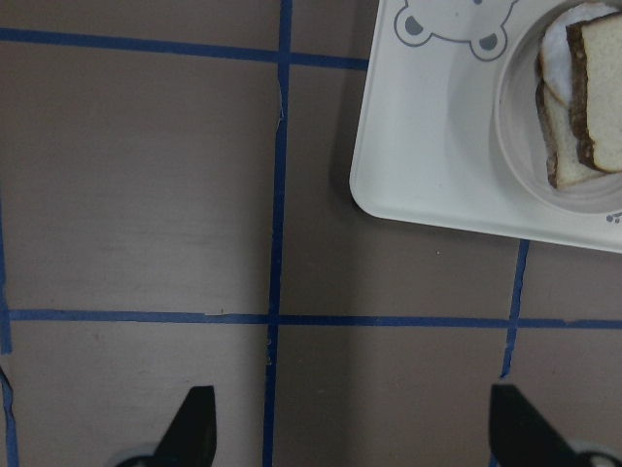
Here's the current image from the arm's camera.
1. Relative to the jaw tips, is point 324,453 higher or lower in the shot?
Lower.
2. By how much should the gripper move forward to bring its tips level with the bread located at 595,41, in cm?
21.7 cm.
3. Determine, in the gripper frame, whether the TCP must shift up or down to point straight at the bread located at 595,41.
Up.
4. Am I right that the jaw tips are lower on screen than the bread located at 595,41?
Yes.
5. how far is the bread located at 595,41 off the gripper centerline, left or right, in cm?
Right by 20.8 cm.
